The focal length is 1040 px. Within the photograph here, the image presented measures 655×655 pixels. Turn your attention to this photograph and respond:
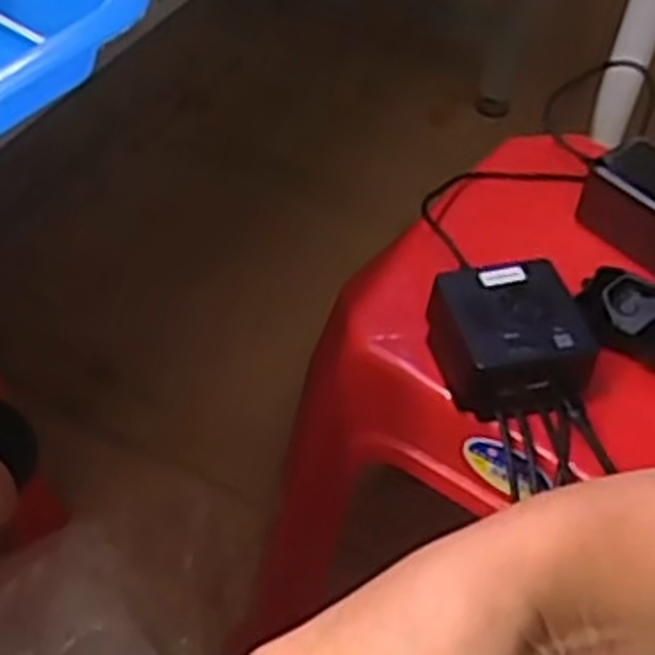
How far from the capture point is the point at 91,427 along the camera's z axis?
3.662 feet

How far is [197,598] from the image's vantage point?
35.75 inches

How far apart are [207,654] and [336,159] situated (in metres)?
0.838

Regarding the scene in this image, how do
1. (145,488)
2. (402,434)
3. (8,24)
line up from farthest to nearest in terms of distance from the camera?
1. (145,488)
2. (402,434)
3. (8,24)

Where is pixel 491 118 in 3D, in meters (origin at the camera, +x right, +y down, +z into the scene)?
(0.225, -0.287, 1.465)

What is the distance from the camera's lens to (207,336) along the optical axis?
1178mm

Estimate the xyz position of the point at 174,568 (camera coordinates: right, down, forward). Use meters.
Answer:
(-0.134, 0.210, 0.895)

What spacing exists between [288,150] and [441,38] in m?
0.279

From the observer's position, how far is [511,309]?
0.588m

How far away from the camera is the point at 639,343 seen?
62.2 cm

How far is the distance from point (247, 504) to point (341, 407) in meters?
0.429

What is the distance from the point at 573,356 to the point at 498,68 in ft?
3.334

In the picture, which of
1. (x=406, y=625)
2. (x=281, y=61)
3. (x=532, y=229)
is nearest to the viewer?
(x=406, y=625)

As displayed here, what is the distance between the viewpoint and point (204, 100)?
1.474 meters

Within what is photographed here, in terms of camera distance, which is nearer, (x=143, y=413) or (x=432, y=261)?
(x=432, y=261)

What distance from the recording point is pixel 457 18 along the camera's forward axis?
1.398 meters

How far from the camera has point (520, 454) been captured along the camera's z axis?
594 millimetres

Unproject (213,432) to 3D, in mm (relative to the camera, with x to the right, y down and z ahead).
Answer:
(-127, 117, 1143)

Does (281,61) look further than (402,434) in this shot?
Yes

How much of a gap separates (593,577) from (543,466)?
0.962ft

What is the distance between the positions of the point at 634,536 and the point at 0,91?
22.5 cm

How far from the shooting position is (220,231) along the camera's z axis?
3.950 feet

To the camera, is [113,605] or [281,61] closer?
[113,605]
